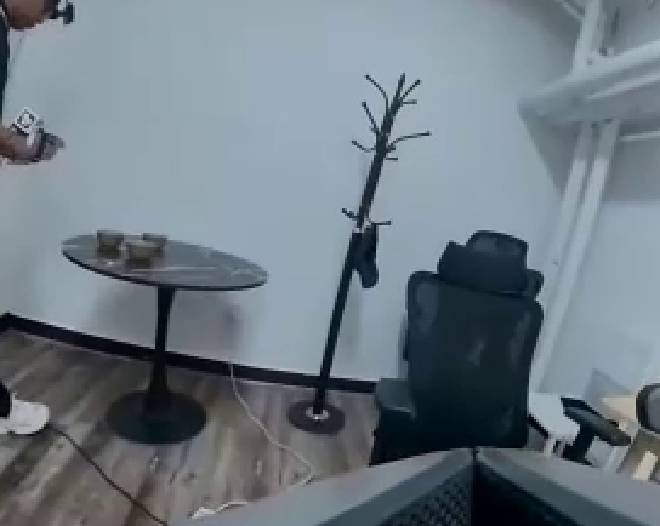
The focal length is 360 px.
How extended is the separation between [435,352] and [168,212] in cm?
159.2

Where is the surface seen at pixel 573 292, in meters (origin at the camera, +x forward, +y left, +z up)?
(1.852, -1.450, -0.178)

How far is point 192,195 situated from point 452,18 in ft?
5.949

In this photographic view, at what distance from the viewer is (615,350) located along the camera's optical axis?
1.431 meters

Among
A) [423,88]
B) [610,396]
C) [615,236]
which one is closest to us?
[610,396]

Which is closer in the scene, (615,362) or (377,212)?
(615,362)

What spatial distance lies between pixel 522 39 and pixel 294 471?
9.128ft

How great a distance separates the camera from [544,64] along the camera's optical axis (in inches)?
78.56

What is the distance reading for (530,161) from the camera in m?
2.095

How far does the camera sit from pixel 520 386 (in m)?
1.083

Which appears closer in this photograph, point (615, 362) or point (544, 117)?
point (615, 362)

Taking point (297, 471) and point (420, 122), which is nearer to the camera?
point (297, 471)

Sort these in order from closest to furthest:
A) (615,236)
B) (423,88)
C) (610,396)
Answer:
(610,396) → (615,236) → (423,88)

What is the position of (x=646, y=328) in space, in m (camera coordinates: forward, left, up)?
(1.273, -1.480, -0.326)

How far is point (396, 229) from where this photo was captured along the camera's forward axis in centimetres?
211.2

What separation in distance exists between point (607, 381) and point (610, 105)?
1.540 meters

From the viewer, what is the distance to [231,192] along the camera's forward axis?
2.036m

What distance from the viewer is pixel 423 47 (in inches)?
77.13

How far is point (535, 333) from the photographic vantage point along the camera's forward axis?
3.804 feet

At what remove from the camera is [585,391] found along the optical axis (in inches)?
61.11

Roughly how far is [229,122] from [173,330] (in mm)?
1162

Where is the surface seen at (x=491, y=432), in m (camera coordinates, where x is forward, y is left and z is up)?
(1.033, -0.491, -0.566)

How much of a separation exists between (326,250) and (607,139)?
5.831ft
